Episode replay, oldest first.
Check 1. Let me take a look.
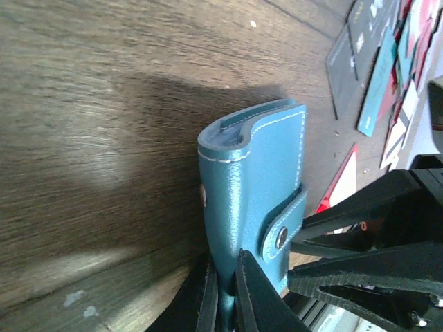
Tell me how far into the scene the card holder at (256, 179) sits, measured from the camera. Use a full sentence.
The camera is separated from the card holder at (256, 179) by 9.6 centimeters.
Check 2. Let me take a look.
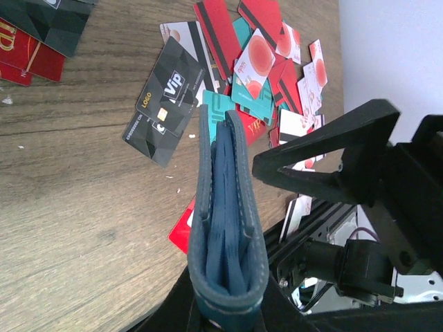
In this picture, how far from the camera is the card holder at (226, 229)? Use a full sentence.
The estimated depth of the card holder at (226, 229) from the camera is 6.0 centimeters.
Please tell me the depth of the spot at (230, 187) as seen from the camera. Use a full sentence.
Looking through the camera, the spot at (230, 187) is about 7.0 centimeters away.
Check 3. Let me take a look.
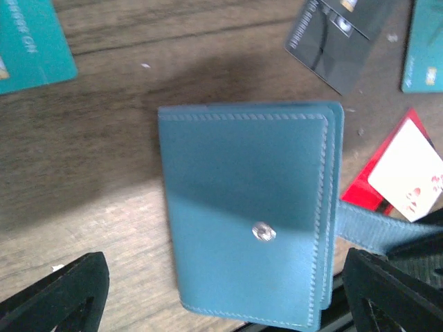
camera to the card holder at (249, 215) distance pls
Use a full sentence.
The card holder at (249, 215) sits 11.7 centimeters from the camera.
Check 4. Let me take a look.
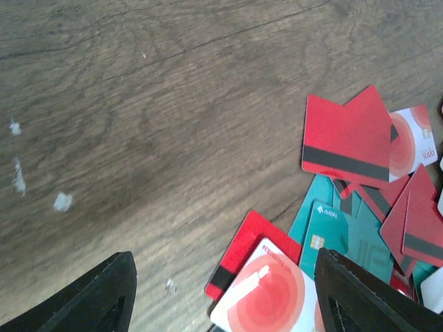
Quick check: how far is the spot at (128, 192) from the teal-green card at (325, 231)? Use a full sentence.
The teal-green card at (325, 231) lies at a distance from the spot at (128, 192) of about 13.0 centimeters.
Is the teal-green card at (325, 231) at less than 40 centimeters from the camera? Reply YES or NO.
YES
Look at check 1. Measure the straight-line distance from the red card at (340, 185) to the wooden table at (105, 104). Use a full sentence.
Between the red card at (340, 185) and the wooden table at (105, 104), the distance is 21.8 centimeters.
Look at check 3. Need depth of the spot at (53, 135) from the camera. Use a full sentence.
The spot at (53, 135) has a depth from the camera of 11.3 centimeters.
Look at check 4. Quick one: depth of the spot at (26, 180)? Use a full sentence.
The spot at (26, 180) appears at a camera distance of 11.4 centimeters.
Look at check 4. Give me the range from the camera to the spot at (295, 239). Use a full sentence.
The range from the camera to the spot at (295, 239) is 17.5 centimeters.
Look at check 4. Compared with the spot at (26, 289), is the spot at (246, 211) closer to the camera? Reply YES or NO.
NO
